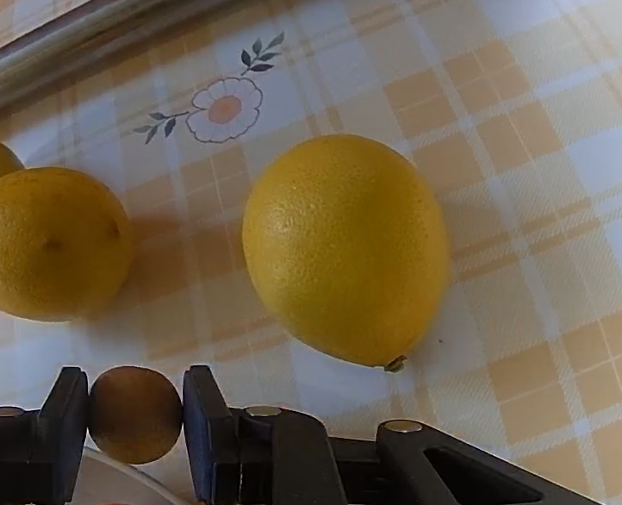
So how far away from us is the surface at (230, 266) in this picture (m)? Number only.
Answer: 0.22
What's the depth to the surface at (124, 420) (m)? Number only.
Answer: 0.11
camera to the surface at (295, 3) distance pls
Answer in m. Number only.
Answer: 0.25
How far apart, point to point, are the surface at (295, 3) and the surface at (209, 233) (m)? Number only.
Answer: 0.10
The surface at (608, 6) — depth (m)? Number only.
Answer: 0.21
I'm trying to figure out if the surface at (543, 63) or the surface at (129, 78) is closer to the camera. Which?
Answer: surface at (543, 63)
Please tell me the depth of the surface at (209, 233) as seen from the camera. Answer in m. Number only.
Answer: 0.22
